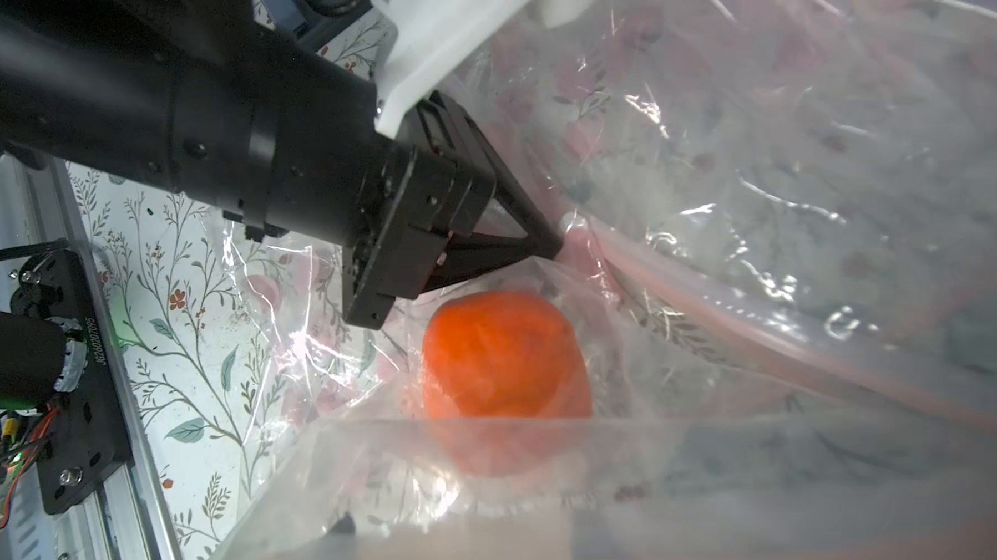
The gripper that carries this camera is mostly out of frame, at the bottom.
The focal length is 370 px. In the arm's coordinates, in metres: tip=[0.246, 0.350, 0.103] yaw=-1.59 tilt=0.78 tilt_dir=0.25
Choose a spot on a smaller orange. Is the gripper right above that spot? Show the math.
Smaller orange: pixel (484, 382)
Going straight down, the gripper lands at: (522, 494)
Gap right in the image: about -0.009 m
Gap up in the image: about 0.045 m
Image right, in the arm's axes = (cos(yaw), sin(yaw)) = (cos(-1.59), sin(-1.59)) = (-0.019, -1.000)
Image up, in the arm's axes = (-sin(yaw), cos(yaw)) = (1.000, -0.019)
Move = gap right * image right + gap up * image up = -0.009 * (-0.019, -1.000) + 0.045 * (1.000, -0.019) = (0.045, 0.008) m
Target = tip + move = (0.246, 0.350) + (0.045, 0.008) = (0.291, 0.358) m
Distance to move = sqrt(0.045^2 + 0.008^2) = 0.046 m
Lined up (within 0.02 m)? 0.046 >= 0.02, so no
